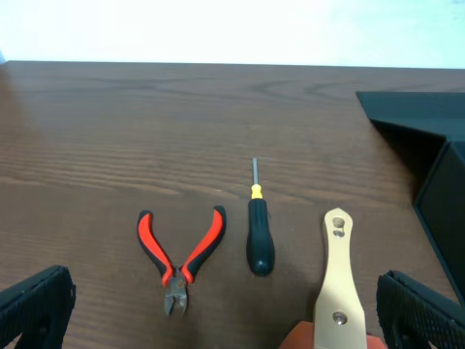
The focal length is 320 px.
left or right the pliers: Left.
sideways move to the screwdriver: 1 inch right.
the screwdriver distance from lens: 10 inches.
